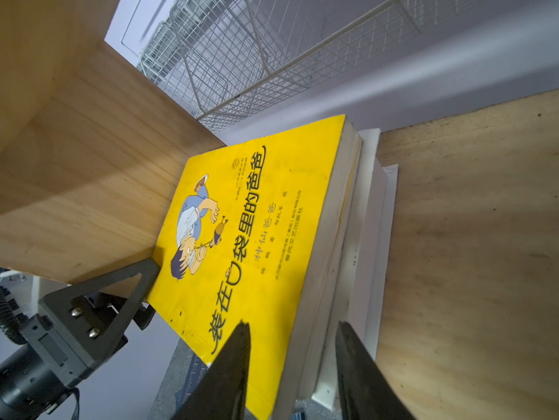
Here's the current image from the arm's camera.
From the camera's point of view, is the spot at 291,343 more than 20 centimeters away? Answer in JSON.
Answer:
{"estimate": false}
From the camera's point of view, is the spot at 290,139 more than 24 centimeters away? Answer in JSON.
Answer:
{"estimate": false}
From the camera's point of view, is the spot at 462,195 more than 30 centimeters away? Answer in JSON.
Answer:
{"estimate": false}
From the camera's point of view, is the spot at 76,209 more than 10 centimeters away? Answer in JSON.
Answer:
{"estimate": true}
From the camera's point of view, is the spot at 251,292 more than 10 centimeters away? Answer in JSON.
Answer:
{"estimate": true}
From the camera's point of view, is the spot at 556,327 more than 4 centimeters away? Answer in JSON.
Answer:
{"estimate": true}
